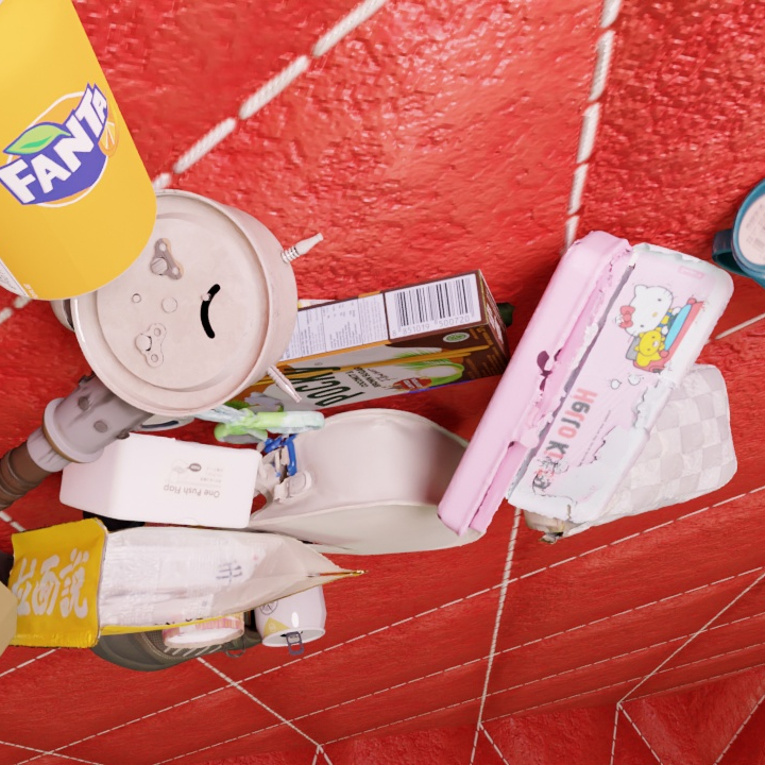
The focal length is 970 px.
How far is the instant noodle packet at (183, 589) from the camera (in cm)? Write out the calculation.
Edge pixels: (10, 573), (360, 573)
True size parallel to the image plane ≈ 25.7 cm
Size in the image = 360 - 10 = 350 px
Depth = focal length * true size / size in the image = 970 * 25.7 / 350 = 71.2 cm
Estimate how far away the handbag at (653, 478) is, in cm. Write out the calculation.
Edge pixels: (542, 539), (725, 383)
True size parallel to the image plane ≈ 18.3 cm
Size in the image = sqrt((725 - 542)^2 + (539 - 383)^2) = 240 px
Depth = focal length * true size / size in the image = 970 * 18.3 / 240 = 74.0 cm
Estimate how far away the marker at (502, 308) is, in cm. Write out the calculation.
Edge pixels: (299, 308), (514, 309)
True size parallel to the image plane ≈ 13.3 cm
Size in the image = sqrt((514 - 299)^2 + (309 - 308)^2) = 215 px
Depth = focal length * true size / size in the image = 970 * 13.3 / 215 = 60.0 cm
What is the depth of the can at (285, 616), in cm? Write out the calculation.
Edge pixels: (255, 626), (325, 601)
True size parallel to the image plane ≈ 6.9 cm
Size in the image = sqrt((325 - 255)^2 + (626 - 601)^2) = 74 px
Depth = focal length * true size / size in the image = 970 * 6.9 / 74 = 90.4 cm
